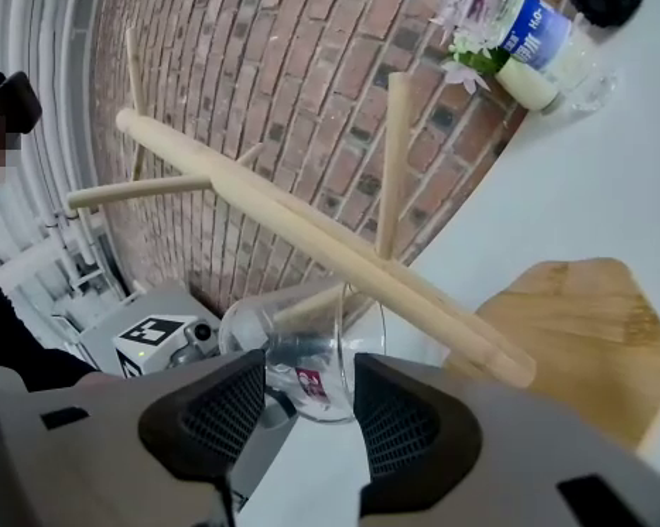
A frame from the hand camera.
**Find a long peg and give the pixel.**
(x=321, y=238)

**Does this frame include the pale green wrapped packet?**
no

